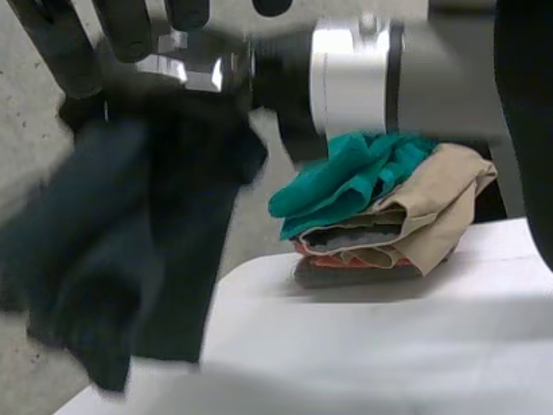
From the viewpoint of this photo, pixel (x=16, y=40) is 75.0 centimetres away.
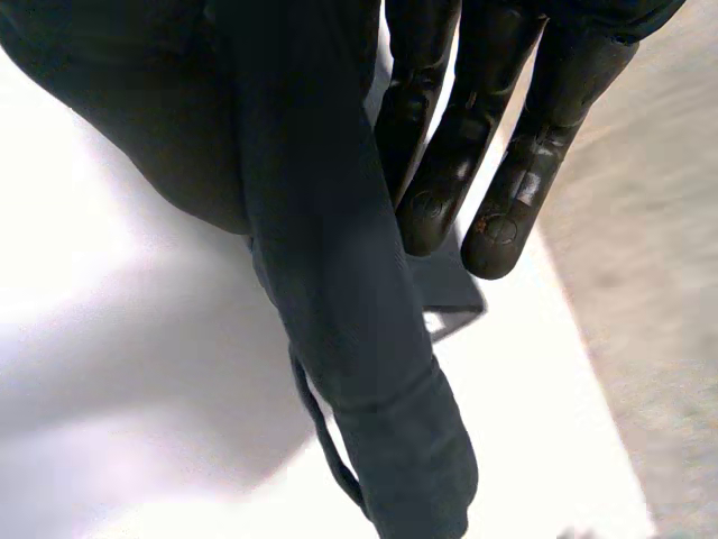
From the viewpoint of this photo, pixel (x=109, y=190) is 23.9 centimetres away.
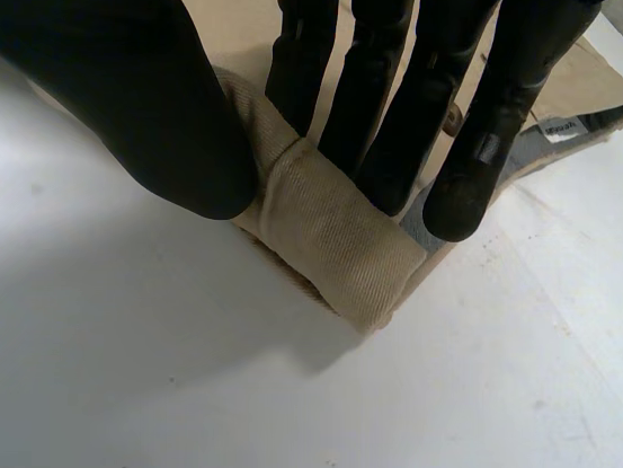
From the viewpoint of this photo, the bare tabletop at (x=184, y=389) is 11.3 centimetres away.
